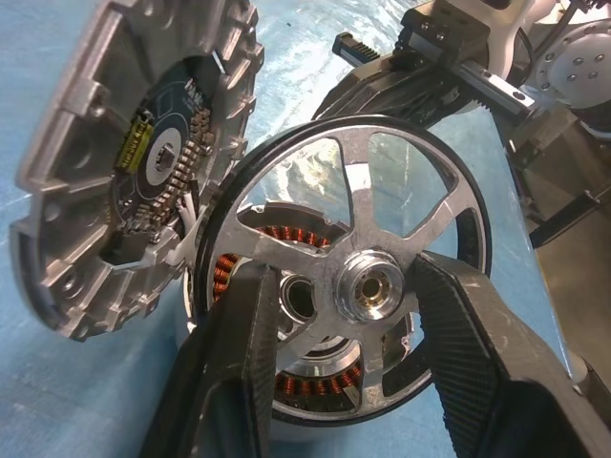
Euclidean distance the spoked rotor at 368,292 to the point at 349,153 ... 3.7 centimeters
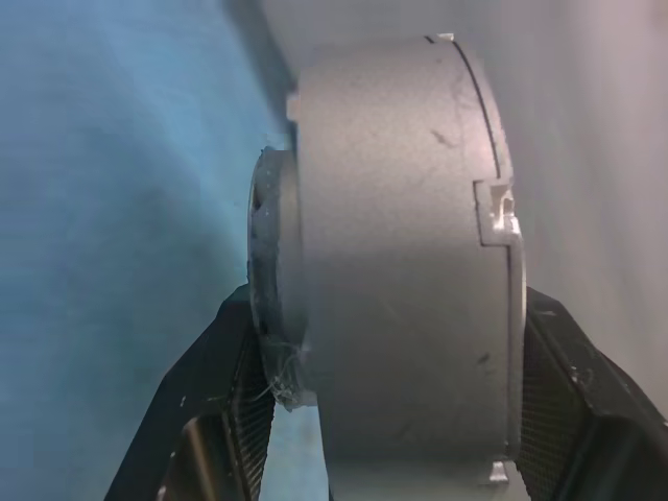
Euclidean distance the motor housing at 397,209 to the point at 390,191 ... 0.3 centimeters
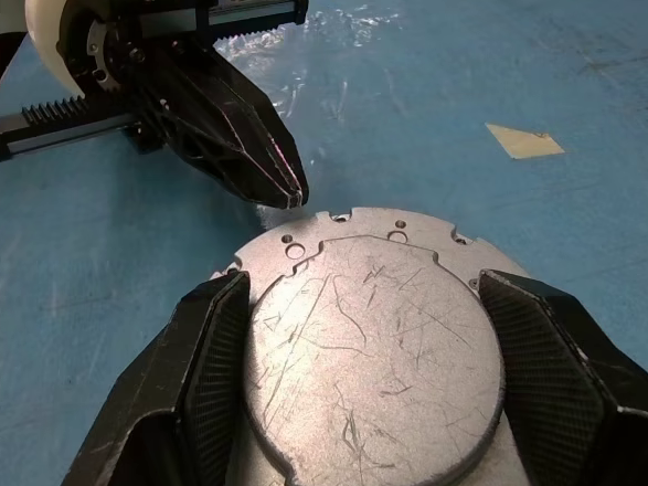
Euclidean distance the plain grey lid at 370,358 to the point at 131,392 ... 4.3 centimeters
